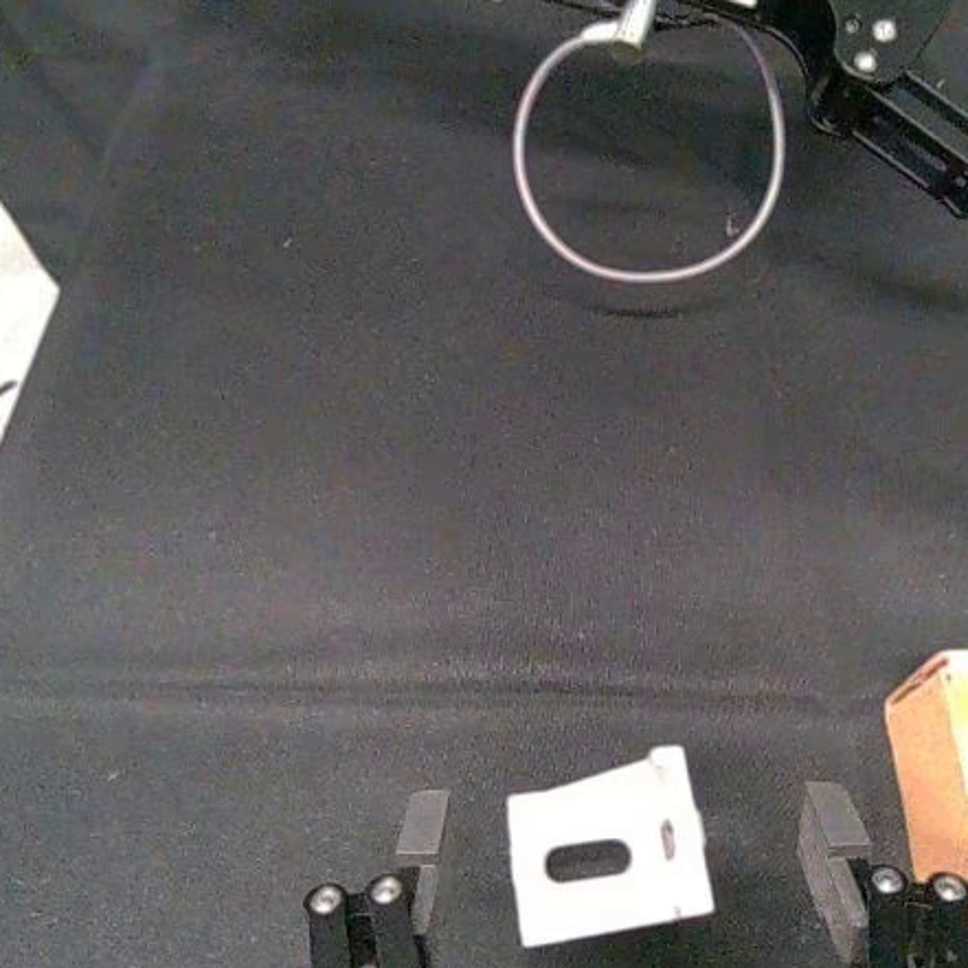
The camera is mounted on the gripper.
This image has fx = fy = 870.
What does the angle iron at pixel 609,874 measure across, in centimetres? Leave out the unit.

3.5

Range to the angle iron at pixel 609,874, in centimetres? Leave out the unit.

21.4

